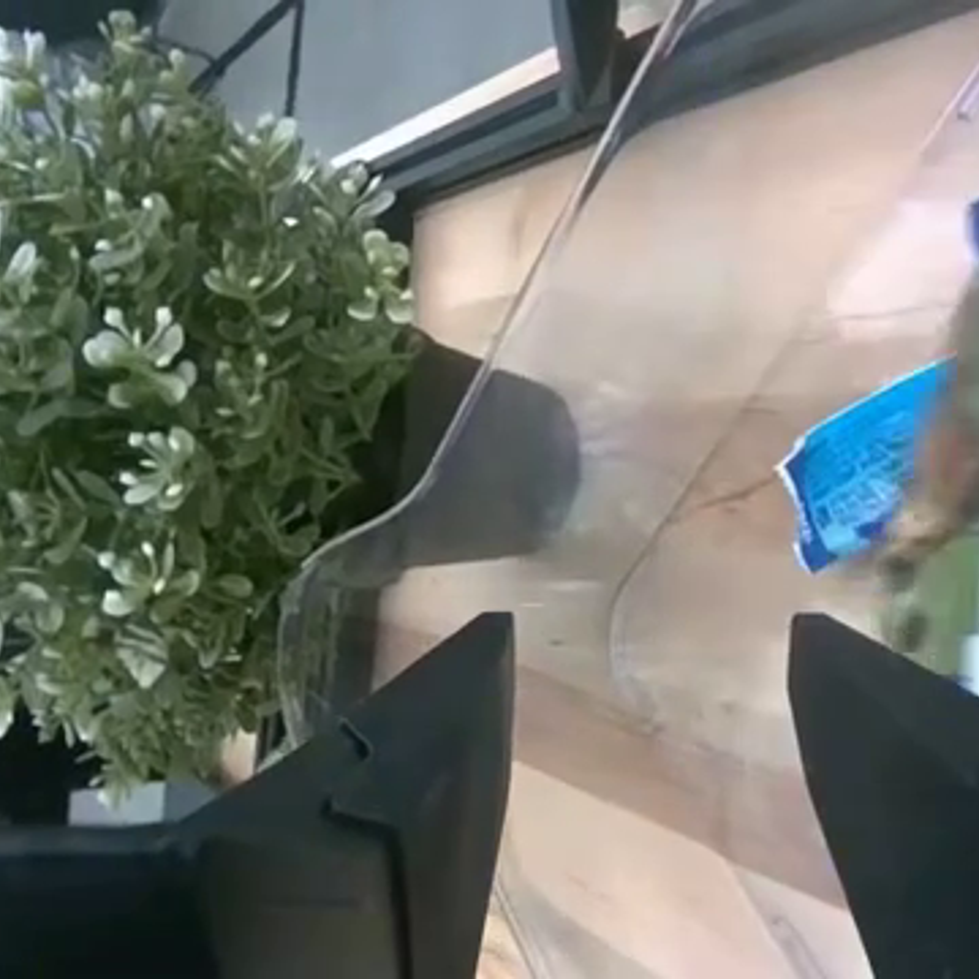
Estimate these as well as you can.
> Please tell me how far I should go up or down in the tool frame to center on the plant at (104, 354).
0.8 in up
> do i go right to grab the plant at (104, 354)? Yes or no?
no
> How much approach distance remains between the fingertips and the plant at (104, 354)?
3.0 in
